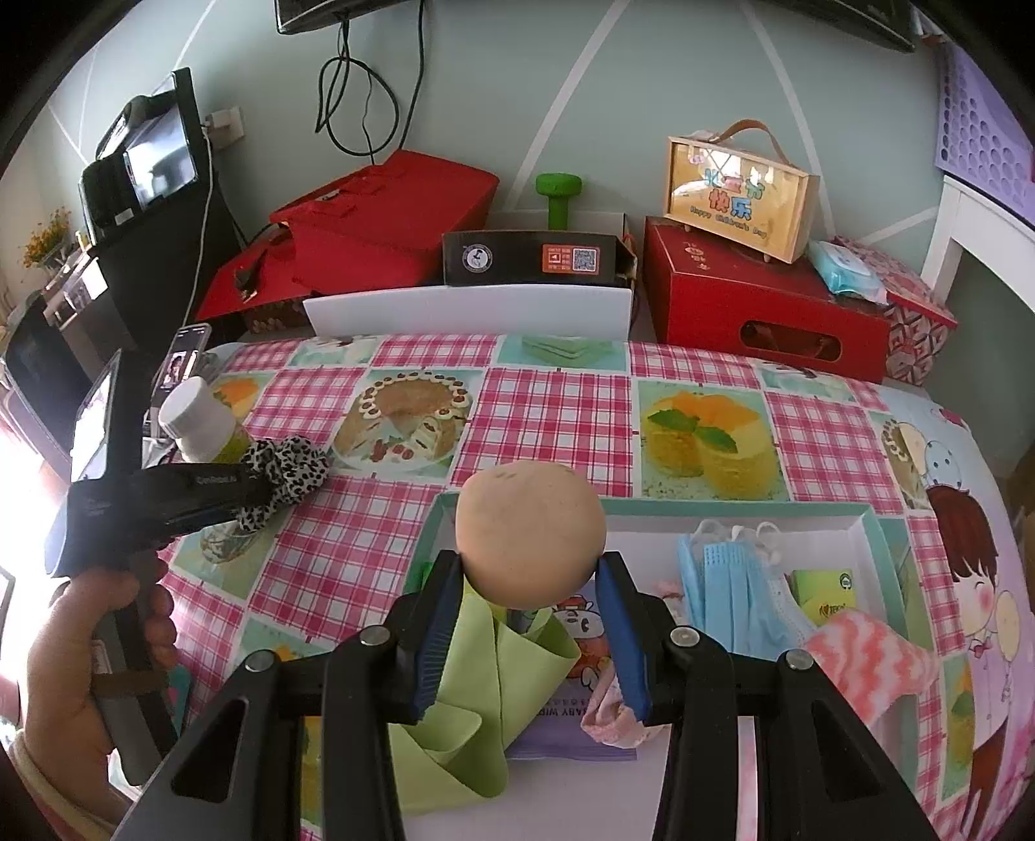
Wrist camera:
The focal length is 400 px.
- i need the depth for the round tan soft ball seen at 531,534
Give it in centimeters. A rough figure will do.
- Around 11 centimeters.
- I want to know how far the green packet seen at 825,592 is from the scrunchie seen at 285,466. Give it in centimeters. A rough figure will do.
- Around 36 centimeters.
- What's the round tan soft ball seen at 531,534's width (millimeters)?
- Around 46 millimeters.
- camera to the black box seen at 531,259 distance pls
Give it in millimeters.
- Around 365 millimeters.
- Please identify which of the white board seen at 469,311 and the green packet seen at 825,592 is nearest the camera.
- The green packet.
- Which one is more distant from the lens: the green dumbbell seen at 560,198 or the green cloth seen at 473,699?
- The green dumbbell.
